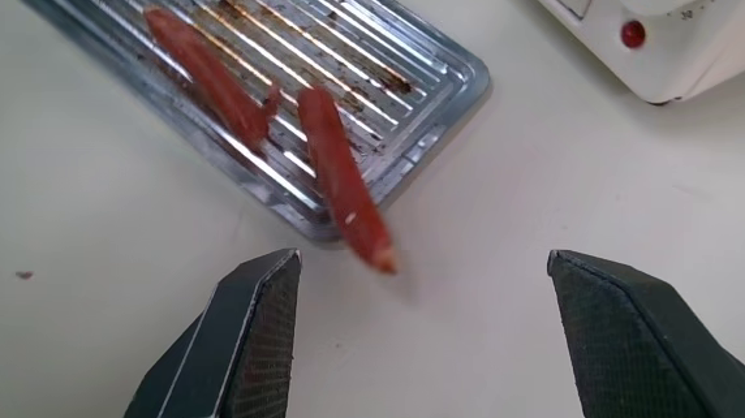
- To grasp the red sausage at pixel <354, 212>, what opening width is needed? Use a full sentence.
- The red sausage at pixel <354, 212> has a width of 0.7 inches.
